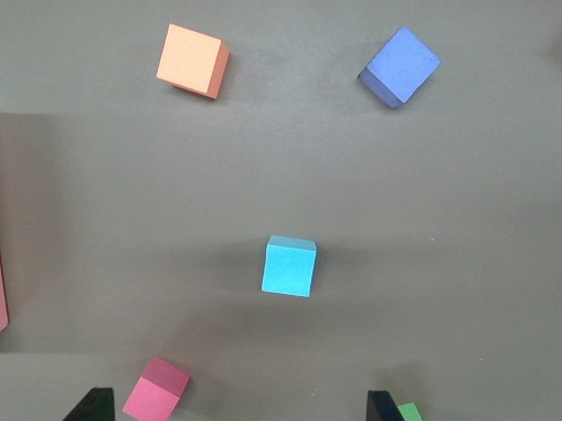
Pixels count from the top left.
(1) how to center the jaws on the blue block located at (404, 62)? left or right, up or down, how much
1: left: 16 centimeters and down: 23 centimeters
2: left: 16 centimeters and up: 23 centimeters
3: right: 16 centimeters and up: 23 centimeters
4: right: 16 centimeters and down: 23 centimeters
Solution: 3: right: 16 centimeters and up: 23 centimeters
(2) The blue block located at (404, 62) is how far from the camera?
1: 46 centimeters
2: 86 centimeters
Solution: 1: 46 centimeters
